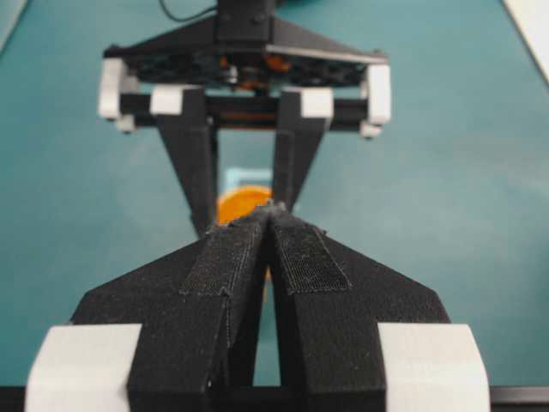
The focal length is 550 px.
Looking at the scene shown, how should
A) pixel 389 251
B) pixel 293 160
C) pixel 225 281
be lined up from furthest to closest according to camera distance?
pixel 389 251
pixel 293 160
pixel 225 281

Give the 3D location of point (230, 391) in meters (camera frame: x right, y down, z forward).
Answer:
(-0.004, 0.023, 0.066)

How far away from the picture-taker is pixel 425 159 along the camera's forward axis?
20.90 inches

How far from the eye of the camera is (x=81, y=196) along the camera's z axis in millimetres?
507

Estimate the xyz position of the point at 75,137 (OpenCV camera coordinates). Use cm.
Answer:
(-19.5, -6.7, 56.1)

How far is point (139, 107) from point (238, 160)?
27.4 cm

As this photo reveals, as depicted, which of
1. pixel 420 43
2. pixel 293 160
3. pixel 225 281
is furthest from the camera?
pixel 420 43

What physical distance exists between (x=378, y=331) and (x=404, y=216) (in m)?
0.439

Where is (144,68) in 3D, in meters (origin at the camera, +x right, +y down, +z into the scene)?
(-0.060, -0.067, 0.272)

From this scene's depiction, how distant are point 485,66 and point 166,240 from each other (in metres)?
0.422

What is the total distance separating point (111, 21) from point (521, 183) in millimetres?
529

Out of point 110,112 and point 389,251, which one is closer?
point 110,112

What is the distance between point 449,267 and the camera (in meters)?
0.448

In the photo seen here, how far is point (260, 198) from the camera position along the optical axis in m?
0.417

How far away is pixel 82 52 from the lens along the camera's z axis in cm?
66.1

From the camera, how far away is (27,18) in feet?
2.348

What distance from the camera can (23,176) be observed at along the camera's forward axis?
1.728 feet

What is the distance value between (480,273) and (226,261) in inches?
15.97

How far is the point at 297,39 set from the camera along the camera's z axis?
0.261 metres

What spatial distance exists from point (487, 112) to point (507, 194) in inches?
4.64

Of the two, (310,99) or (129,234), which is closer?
(310,99)

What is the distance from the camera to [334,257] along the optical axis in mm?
83

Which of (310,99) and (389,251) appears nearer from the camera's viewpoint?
(310,99)
